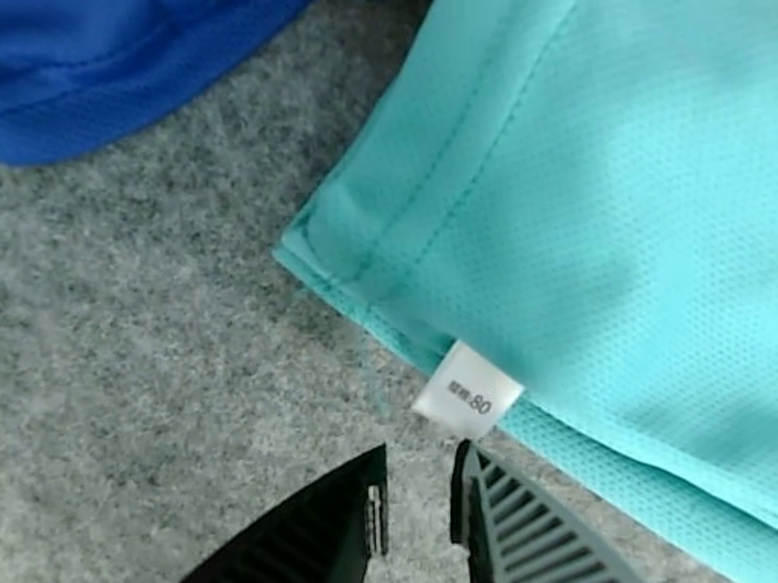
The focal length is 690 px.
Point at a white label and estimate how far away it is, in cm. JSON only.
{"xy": [464, 401], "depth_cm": 13.0}
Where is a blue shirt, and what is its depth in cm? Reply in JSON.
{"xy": [85, 59], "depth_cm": 11.6}
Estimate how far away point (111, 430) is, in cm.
14.5
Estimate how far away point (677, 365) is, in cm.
12.4
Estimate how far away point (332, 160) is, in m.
0.132
